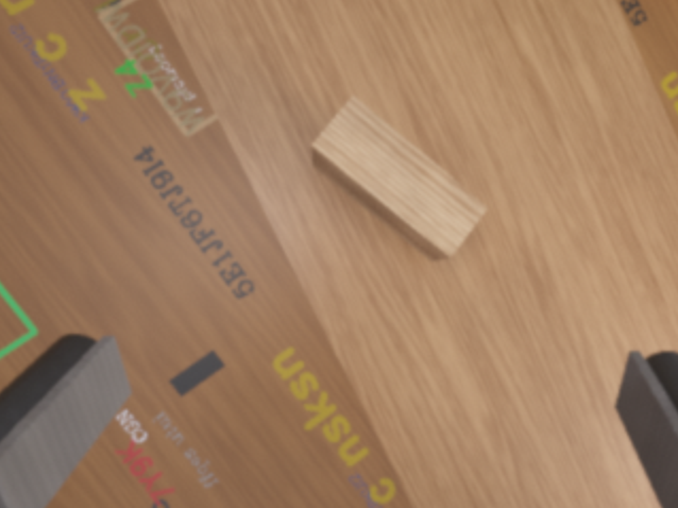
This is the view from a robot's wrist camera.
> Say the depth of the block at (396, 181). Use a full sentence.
In camera coordinates, the block at (396, 181) has a depth of 0.246m.
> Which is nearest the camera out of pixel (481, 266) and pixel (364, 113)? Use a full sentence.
Comparing how far pixel (481, 266) and pixel (364, 113) are from the camera, the nearer is pixel (364, 113).
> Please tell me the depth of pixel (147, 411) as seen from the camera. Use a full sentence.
Pixel (147, 411) is at a depth of 0.280m.
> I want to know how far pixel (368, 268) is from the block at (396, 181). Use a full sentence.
The segment joining pixel (368, 268) and the block at (396, 181) has a length of 0.060m.
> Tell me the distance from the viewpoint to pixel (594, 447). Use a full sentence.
Looking through the camera, pixel (594, 447) is about 0.284m away.
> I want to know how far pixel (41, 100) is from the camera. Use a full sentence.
The z-distance from the camera to pixel (41, 100) is 0.289m.
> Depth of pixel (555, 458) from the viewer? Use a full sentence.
Measured from the camera, pixel (555, 458) is 0.283m away.
